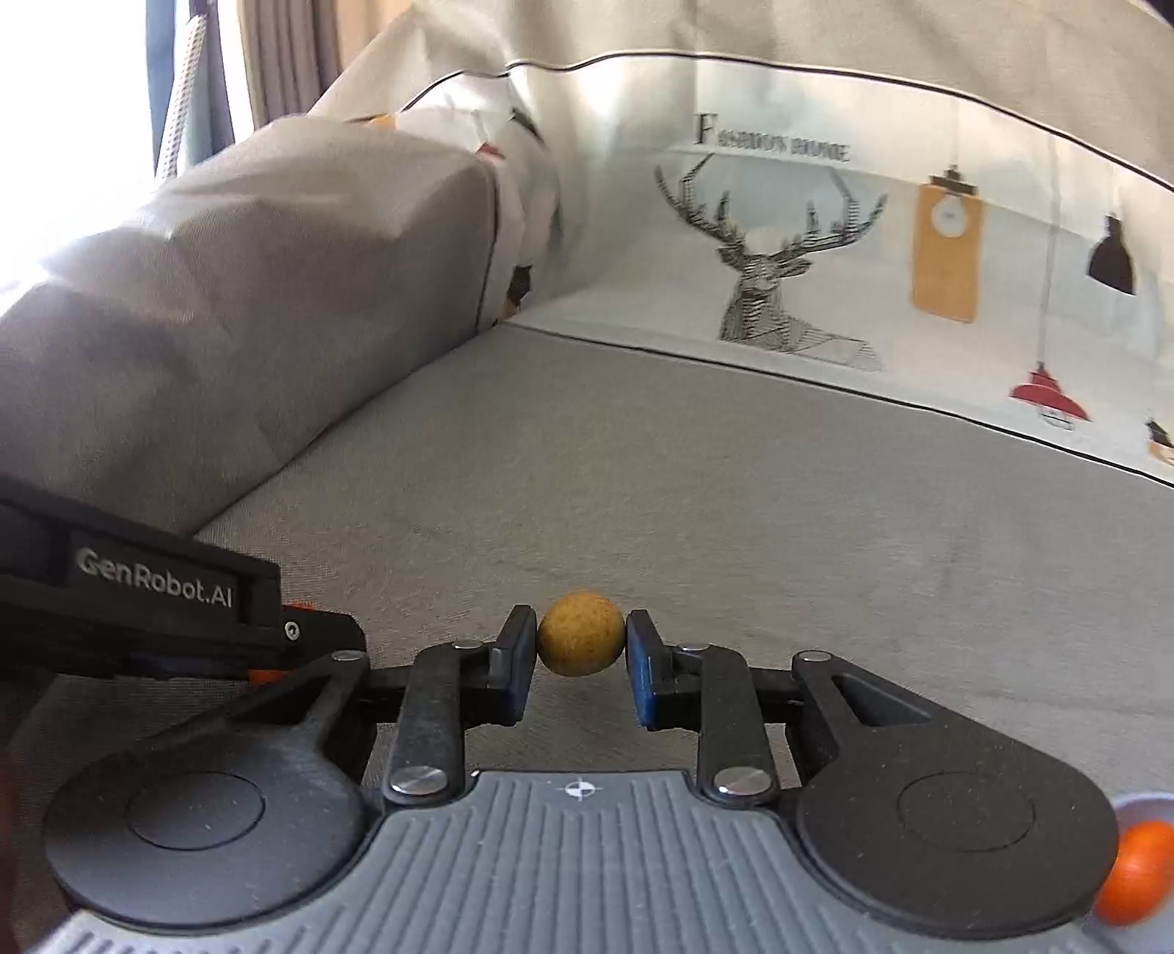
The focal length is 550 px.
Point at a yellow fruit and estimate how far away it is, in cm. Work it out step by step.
Pixel: (580, 634)
Opposite edges: (581, 591), (581, 675)
Apparent size = 675 - 591 = 84 px
Physical size ≈ 2.1 cm
Distance = focal length × physical size / apparent size = 550 × 2.1 / 84 = 13.8 cm
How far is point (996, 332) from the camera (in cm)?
34.0
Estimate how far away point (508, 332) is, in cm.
39.5
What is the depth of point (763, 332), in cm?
38.6
